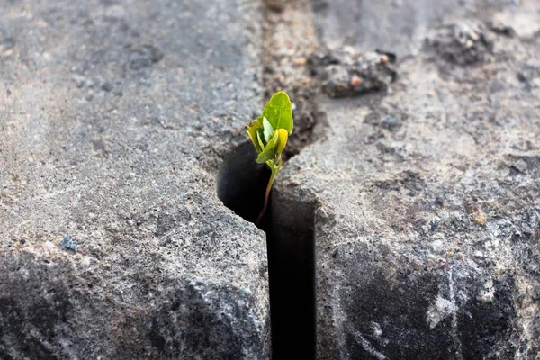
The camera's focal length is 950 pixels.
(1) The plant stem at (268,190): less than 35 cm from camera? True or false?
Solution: true
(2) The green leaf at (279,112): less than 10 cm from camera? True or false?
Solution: false
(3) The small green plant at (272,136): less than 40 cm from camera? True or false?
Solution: true
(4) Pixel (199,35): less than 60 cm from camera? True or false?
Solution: true
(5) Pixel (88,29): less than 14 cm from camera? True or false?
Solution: false
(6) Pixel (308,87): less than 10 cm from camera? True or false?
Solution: false
